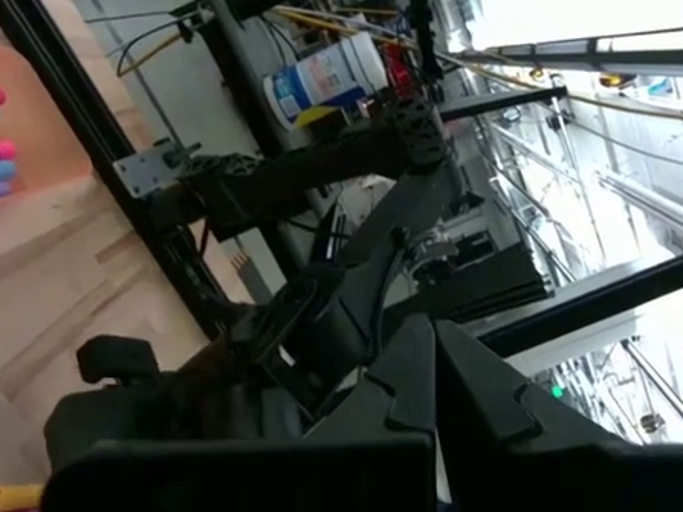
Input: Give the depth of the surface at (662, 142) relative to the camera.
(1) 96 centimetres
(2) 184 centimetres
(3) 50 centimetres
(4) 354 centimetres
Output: (4) 354 centimetres
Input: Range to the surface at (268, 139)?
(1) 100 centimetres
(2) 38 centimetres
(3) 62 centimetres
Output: (1) 100 centimetres
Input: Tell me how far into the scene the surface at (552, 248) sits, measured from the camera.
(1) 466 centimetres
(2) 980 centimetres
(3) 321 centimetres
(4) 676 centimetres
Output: (1) 466 centimetres
